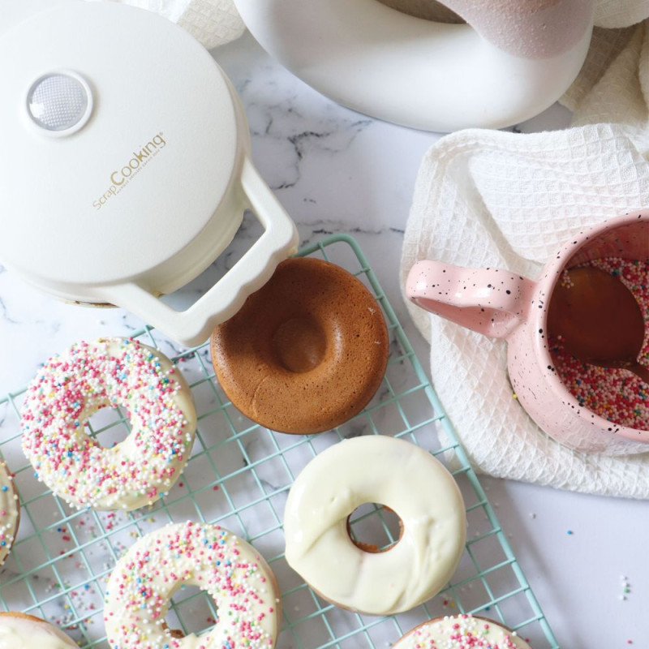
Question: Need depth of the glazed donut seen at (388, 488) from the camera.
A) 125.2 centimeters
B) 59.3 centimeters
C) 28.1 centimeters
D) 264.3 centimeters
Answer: B

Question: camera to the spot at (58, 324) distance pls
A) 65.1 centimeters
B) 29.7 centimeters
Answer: A

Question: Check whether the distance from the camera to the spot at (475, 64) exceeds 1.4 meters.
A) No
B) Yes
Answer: A

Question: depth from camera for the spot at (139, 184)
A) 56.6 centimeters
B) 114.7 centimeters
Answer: A

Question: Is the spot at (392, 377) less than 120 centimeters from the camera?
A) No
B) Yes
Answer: B

